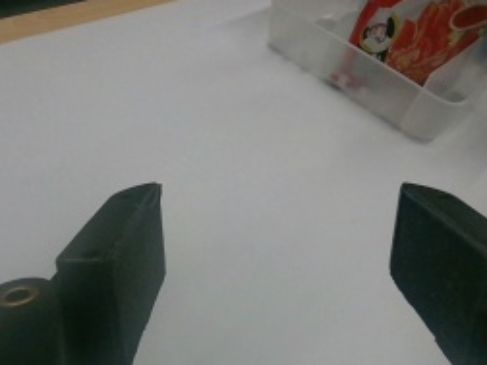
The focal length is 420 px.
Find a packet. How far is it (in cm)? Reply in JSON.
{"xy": [416, 28], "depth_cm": 39.8}
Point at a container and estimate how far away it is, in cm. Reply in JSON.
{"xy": [426, 109], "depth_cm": 38.1}
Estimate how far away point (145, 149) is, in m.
0.33
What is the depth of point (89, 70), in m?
0.38
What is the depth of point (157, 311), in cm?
25.0
